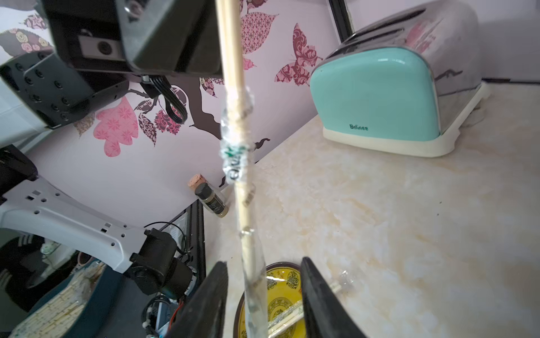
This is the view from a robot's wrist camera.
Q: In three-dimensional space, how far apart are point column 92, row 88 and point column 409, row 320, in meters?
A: 0.395 m
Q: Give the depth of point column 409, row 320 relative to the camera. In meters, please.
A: 0.217 m
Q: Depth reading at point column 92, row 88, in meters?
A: 0.165 m
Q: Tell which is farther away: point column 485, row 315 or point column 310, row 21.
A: Point column 310, row 21
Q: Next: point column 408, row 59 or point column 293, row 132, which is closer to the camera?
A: Point column 408, row 59
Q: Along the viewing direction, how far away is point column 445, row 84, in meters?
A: 0.278 m
